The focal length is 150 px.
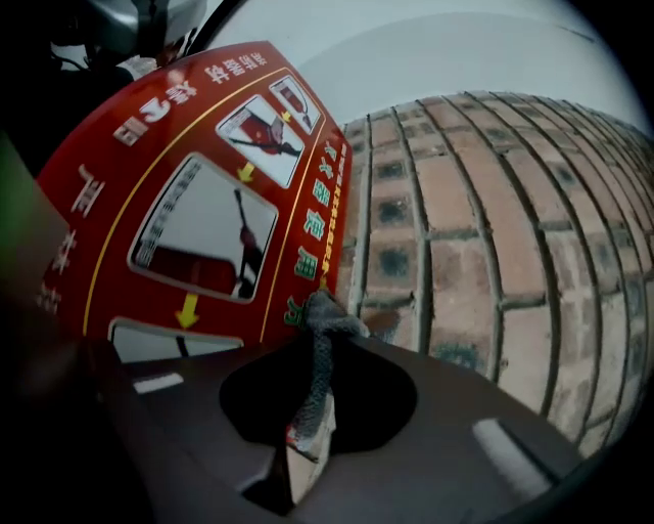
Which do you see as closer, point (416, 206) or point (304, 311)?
point (304, 311)

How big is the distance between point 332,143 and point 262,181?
0.441ft

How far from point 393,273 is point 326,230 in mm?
75

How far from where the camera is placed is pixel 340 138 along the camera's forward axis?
19.0 cm

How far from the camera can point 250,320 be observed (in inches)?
3.02

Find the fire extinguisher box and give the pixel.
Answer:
(144,134)

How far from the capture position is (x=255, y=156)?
0.085m

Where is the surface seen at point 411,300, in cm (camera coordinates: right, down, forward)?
(7.3, 3.5, 12.1)

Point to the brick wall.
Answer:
(480, 236)

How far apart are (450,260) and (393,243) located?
0.183ft

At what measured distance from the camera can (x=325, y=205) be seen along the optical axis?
14.2cm

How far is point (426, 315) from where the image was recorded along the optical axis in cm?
11.0

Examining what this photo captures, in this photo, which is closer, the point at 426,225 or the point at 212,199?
the point at 212,199

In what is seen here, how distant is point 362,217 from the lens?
0.183m

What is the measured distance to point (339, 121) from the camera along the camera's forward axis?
0.322m

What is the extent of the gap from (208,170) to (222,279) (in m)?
0.056

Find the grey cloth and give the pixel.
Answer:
[318, 353]

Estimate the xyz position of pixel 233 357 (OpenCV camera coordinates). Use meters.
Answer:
(-0.041, 0.043, 0.056)

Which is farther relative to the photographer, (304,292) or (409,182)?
(409,182)

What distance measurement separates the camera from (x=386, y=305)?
0.131 meters
